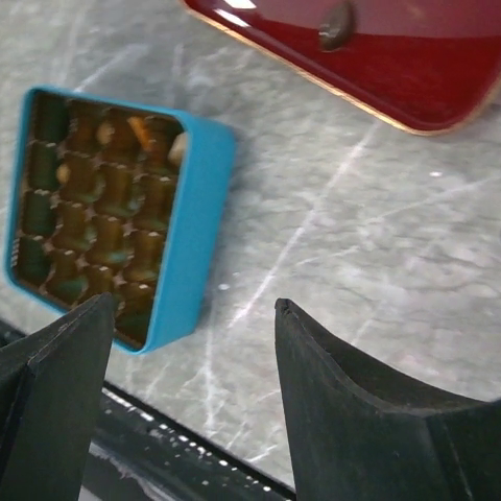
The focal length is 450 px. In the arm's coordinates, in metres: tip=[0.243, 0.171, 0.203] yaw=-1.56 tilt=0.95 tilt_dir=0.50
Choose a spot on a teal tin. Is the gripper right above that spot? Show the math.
Teal tin: at (121, 174)
Going straight down, the gripper lands at: (356, 259)
Error right in the image: about -0.181 m
Error up in the image: about 0.065 m
Image right, in the arm's axes = (cos(yaw), sin(yaw)) = (cos(-1.56), sin(-1.56)) = (0.011, -1.000)
Image up, in the arm's axes = (-sin(yaw), cos(yaw)) = (1.000, 0.011)
Move = error right * image right + error up * image up = -0.181 * (0.011, -1.000) + 0.065 * (1.000, 0.011) = (0.063, 0.182) m
New position = tip + move = (0.243, 0.171) + (0.063, 0.182) = (0.306, 0.353) m
Distance to move = sqrt(0.063^2 + 0.182^2) = 0.193 m
Lined up (within 0.02 m)? 0.193 >= 0.02, so no
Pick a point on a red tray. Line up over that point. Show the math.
Red tray: at (426, 57)
Going straight down, the gripper lands at: (356, 259)
Error right in the image: about 0.041 m
Error up in the image: about 0.126 m
Image right, in the arm's axes = (cos(yaw), sin(yaw)) = (cos(-1.56), sin(-1.56)) = (0.011, -1.000)
Image up, in the arm's axes = (-sin(yaw), cos(yaw)) = (1.000, 0.011)
Move = error right * image right + error up * image up = 0.041 * (0.011, -1.000) + 0.126 * (1.000, 0.011) = (0.126, -0.040) m
New position = tip + move = (0.243, 0.171) + (0.126, -0.040) = (0.369, 0.131) m
Distance to move = sqrt(0.126^2 + (-0.040)^2) = 0.132 m
Already lined up (within 0.02 m)? 0.132 >= 0.02, so no
